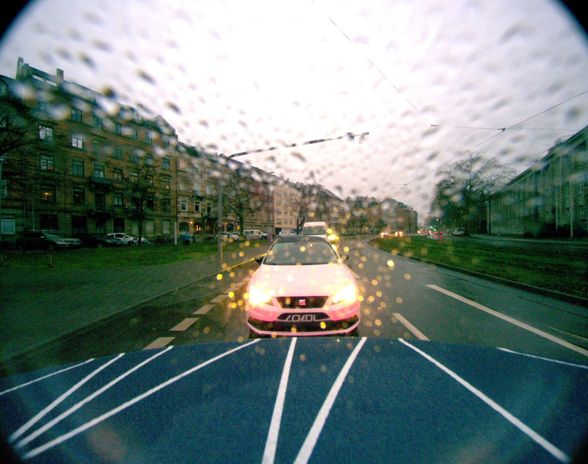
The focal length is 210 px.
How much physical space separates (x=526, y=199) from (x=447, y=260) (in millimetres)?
50826

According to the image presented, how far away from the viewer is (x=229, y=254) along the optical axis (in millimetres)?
15094

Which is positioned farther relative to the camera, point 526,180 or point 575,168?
point 526,180

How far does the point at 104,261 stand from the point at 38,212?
23030 mm

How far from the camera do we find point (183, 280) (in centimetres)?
751

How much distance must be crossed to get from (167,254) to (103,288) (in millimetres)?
9438

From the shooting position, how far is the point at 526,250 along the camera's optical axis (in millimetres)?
13658

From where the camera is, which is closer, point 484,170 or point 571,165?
point 571,165

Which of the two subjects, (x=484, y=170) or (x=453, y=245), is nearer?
(x=453, y=245)

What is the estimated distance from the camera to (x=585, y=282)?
565 cm

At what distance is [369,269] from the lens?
28.9 ft

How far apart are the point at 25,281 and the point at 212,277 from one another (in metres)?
5.74

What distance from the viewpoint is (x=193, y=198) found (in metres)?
38.7

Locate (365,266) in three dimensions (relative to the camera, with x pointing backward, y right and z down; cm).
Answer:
(-950, 322, 147)

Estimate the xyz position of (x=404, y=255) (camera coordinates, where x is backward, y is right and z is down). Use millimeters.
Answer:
(-11928, 6316, 1231)

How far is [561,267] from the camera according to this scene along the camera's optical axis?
25.5 feet

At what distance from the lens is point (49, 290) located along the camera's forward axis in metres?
5.89

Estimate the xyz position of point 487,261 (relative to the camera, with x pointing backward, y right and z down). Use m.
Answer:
(-9.73, 9.08, 1.29)

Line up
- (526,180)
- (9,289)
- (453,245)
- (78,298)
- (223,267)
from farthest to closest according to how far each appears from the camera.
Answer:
1. (526,180)
2. (453,245)
3. (223,267)
4. (9,289)
5. (78,298)

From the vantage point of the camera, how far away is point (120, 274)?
789 cm

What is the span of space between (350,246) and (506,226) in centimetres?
5713

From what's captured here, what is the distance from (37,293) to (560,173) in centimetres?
5022

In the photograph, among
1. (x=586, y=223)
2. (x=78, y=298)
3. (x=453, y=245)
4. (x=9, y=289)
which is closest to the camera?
(x=78, y=298)
